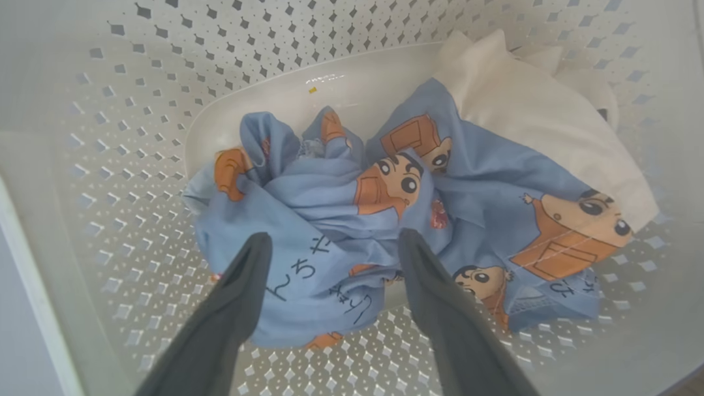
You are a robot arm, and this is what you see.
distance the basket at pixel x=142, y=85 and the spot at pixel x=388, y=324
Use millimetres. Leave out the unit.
200
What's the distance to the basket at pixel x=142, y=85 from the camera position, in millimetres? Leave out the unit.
151
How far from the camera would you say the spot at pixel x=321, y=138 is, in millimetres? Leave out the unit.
157
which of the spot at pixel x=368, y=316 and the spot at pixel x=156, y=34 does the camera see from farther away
spot at pixel x=368, y=316
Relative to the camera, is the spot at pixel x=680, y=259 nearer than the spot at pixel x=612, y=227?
No
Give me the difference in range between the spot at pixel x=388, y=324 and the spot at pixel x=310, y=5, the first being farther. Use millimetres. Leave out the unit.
57
